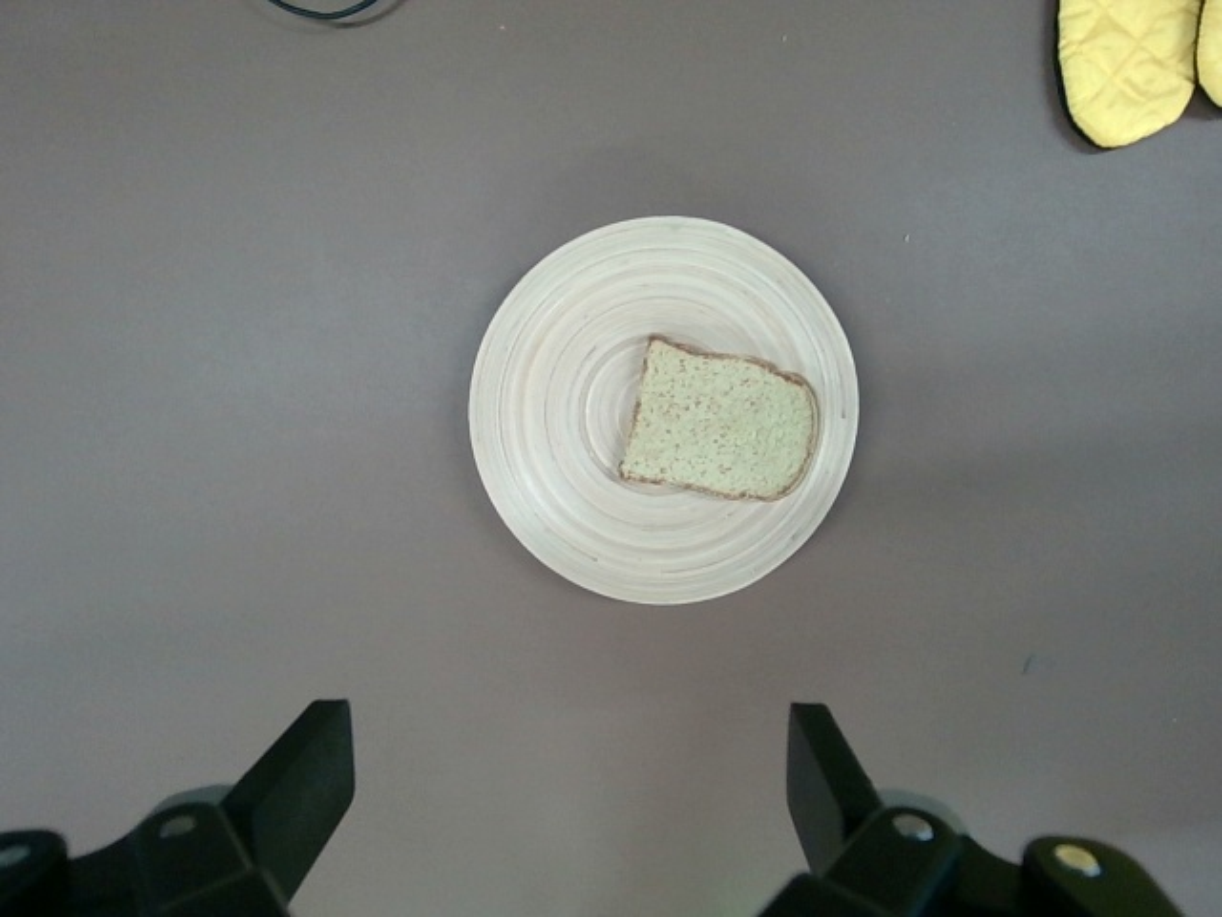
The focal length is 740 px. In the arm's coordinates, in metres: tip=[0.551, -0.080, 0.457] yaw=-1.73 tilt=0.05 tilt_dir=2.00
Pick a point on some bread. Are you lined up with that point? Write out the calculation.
Bread: pixel (722, 425)
Where the gripper would land: (626, 480)
Offset right in the picture ≈ 0.077 m
Offset up in the picture ≈ 0.046 m
Picture right, in the arm's axes = (cos(yaw), sin(yaw)) = (cos(-1.73), sin(-1.73)) = (-0.159, -0.987)
Picture up, in the arm's axes = (-sin(yaw), cos(yaw)) = (0.987, -0.159)
Move = offset right * picture right + offset up * picture up = 0.077 * (-0.159, -0.987) + 0.046 * (0.987, -0.159) = (0.033, -0.083) m
Goal = tip + move = (0.551, -0.080) + (0.033, -0.083) = (0.584, -0.163) m
Distance to move = sqrt(0.033^2 + (-0.083)^2) = 0.089 m
Lined up (within 0.02 m)? 0.089 >= 0.02, so no
